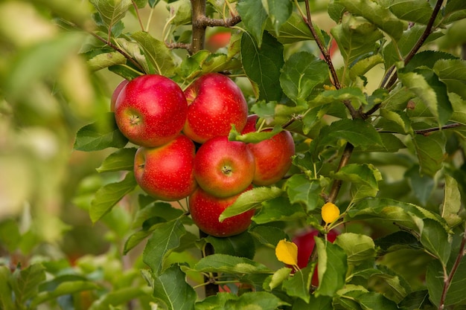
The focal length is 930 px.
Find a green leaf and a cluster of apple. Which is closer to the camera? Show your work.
Green leaf: pixel (394, 212), depth ≈ 86.8 cm
Cluster of apple: pixel (197, 146), depth ≈ 100.8 cm
Comparison: 86.8 < 100.8
Closer: green leaf
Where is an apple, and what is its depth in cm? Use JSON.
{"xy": [150, 110], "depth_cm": 93.4}
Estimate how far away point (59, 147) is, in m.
0.562
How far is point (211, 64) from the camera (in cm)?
95.0
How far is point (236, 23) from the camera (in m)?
0.941
